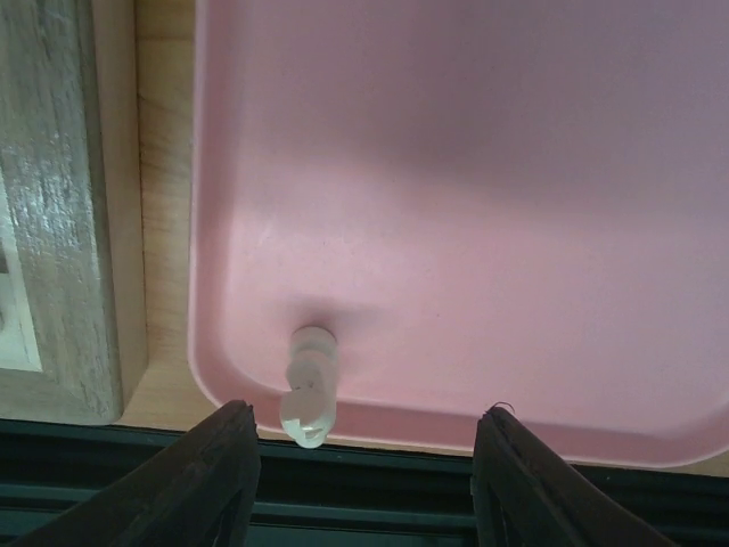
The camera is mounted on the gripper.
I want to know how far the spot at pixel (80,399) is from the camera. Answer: Somewhere near 135 millimeters.
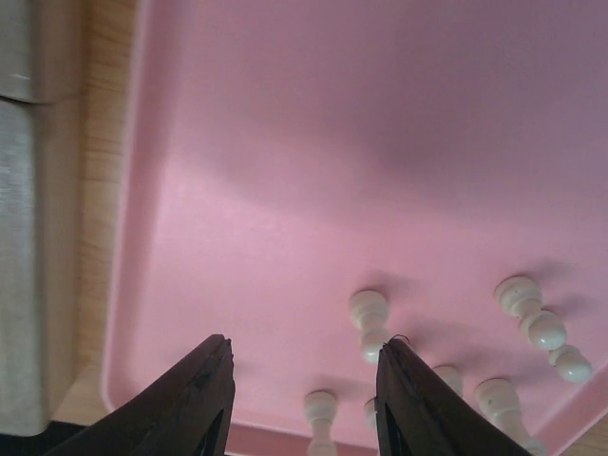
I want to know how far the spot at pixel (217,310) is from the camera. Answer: Somewhere near 150 millimeters.
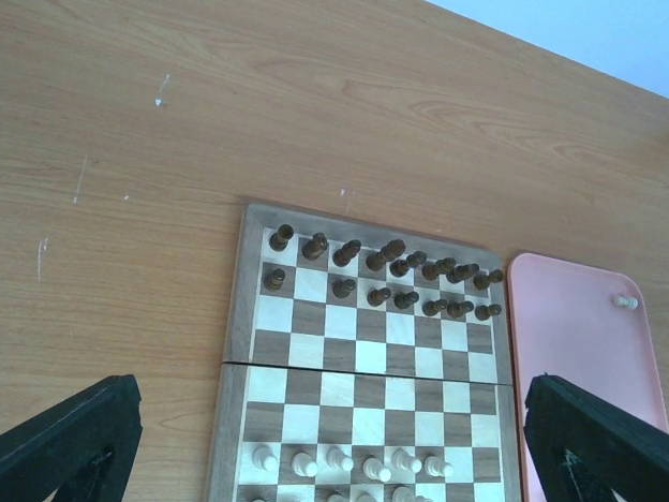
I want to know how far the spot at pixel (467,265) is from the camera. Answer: Somewhere near 413 millimeters.
